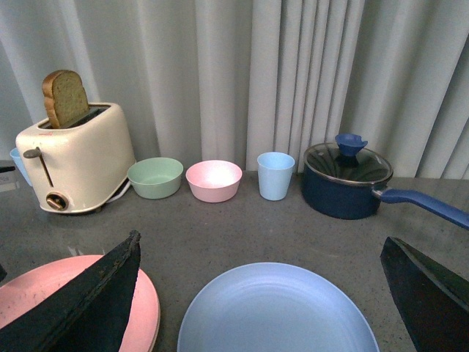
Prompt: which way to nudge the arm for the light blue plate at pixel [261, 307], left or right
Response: right

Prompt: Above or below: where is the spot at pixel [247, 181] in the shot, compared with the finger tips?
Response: above

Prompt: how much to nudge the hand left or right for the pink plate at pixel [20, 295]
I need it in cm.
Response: 28.9 centimeters left

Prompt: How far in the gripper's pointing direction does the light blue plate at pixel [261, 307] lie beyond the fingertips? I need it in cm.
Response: about 17.2 centimeters

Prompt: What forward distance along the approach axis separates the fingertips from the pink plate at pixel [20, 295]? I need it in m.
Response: about 0.174 meters

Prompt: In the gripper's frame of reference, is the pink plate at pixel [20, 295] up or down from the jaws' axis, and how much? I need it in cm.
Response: 25.0 centimeters down

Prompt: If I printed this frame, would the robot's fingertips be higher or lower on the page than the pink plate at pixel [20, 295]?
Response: higher

